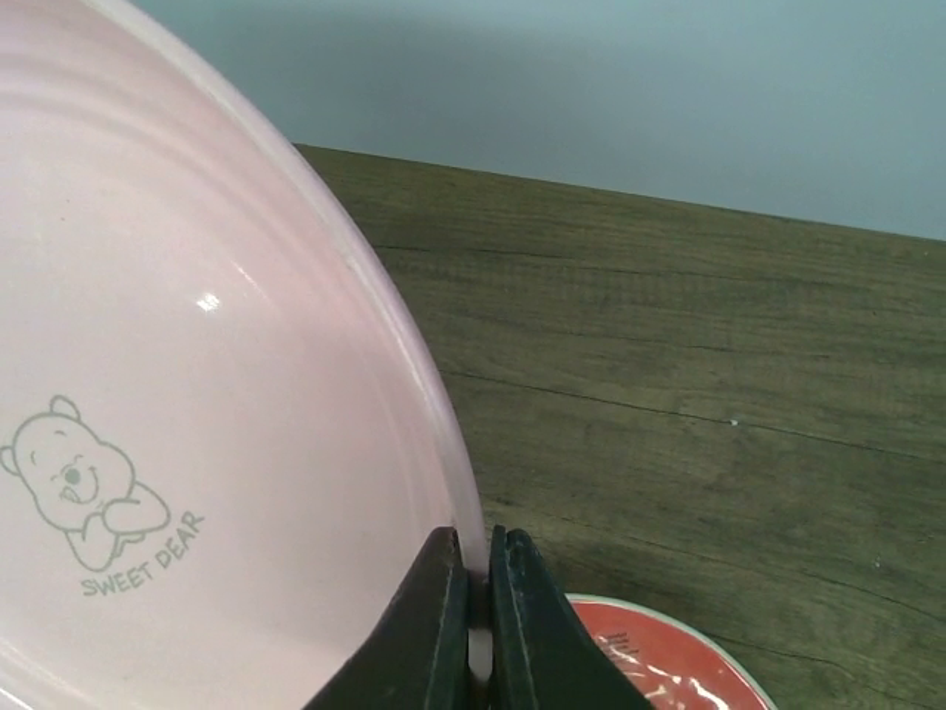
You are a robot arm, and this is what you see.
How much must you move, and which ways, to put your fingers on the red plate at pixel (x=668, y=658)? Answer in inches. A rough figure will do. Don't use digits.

right four inches, then down seven inches, then forward five inches

